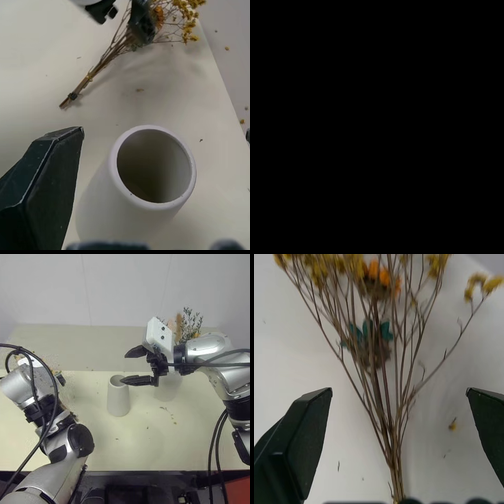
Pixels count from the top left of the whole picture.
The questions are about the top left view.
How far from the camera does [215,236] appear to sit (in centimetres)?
28.8

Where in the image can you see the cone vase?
(138, 194)

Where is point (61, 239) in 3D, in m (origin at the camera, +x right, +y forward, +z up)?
(-0.018, 0.081, -0.033)

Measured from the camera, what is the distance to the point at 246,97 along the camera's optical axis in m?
0.42

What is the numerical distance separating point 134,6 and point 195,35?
0.736 ft

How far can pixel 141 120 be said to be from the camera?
0.35 metres

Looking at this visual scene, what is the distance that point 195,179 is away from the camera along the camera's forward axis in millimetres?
175

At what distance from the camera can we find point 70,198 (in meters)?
0.09

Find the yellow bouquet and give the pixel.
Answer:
(155, 7)

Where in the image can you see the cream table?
(12, 67)

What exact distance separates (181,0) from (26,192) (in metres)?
0.37

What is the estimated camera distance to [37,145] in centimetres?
7.8

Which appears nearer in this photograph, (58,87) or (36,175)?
(36,175)

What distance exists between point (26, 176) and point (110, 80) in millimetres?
312

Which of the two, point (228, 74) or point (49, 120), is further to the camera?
point (228, 74)

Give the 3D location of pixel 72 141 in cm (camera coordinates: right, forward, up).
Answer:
(-1.7, 9.4, -0.5)

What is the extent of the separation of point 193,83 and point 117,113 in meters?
0.14

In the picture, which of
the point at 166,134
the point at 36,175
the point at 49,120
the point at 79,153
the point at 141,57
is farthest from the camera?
the point at 141,57

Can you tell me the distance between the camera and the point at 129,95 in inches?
14.38

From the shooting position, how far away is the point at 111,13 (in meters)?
0.29
